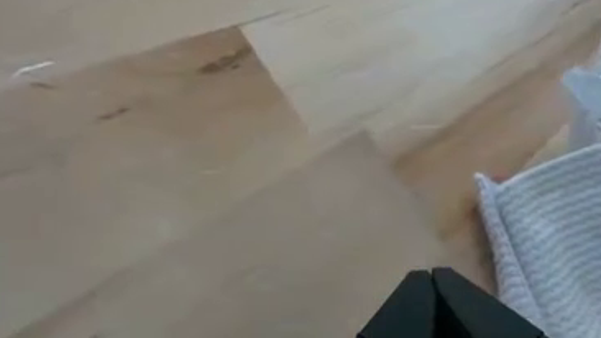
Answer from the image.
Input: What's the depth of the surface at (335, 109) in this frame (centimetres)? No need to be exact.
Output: 17 cm.
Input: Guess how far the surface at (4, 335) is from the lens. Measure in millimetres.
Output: 105 mm.
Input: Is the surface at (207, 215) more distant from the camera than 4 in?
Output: Yep.
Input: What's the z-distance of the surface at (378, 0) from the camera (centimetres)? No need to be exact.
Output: 20 cm.
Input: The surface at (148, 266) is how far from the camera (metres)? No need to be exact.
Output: 0.12 m.
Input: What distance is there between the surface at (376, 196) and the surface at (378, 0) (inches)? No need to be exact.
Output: 3 in.
